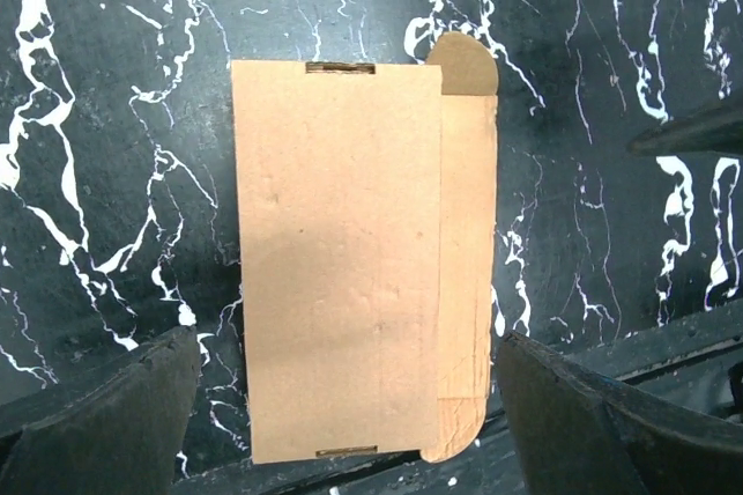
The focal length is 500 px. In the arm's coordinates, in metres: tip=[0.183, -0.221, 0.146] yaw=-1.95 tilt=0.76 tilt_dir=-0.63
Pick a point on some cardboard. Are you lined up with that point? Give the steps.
Cardboard: at (336, 123)
Going straight down, the gripper lands at: (307, 296)
Error right in the image ≈ 0.013 m
Error up in the image ≈ 0.075 m
Image right, in the arm's axes = (cos(yaw), sin(yaw)) = (cos(-1.95), sin(-1.95)) = (-0.370, -0.929)
Image up, in the arm's axes = (-sin(yaw), cos(yaw)) = (0.929, -0.370)
Move = error right · image right + error up · image up = 0.013 · (-0.370, -0.929) + 0.075 · (0.929, -0.370) = (0.065, -0.040) m
Target = tip + move = (0.183, -0.221) + (0.065, -0.040) = (0.248, -0.261) m
Distance to move = √(0.065² + (-0.040)²) = 0.076 m
Lined up (within 0.02 m)? 0.076 ≥ 0.02, so no
